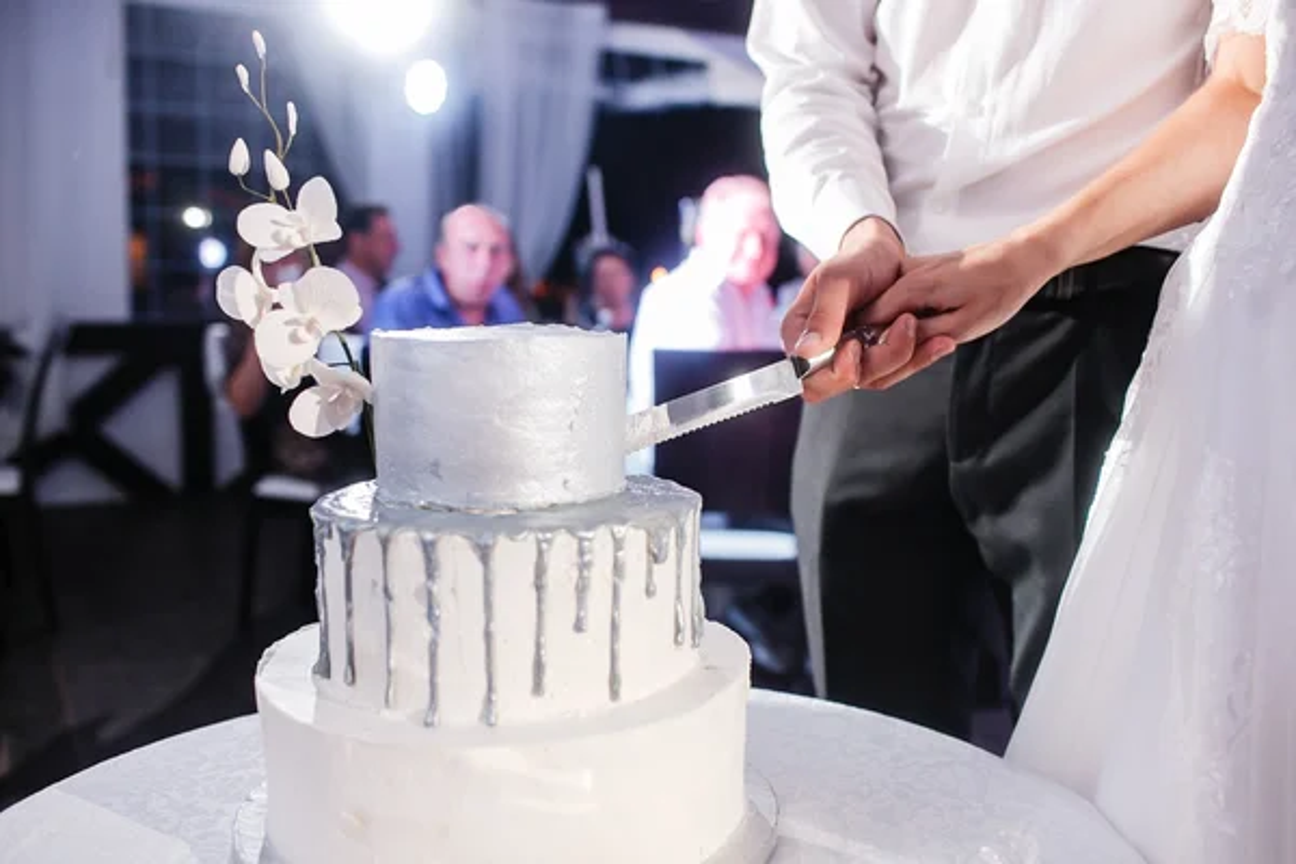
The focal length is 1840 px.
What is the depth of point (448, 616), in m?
1.21
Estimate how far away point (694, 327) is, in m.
3.83
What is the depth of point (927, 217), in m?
1.67
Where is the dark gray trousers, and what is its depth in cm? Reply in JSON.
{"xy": [966, 495], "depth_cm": 161.6}
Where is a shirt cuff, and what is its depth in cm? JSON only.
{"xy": [845, 214], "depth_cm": 160.0}
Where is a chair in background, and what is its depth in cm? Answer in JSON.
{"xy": [741, 506], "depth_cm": 312.9}
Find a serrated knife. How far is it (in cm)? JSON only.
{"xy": [733, 396], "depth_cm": 135.0}
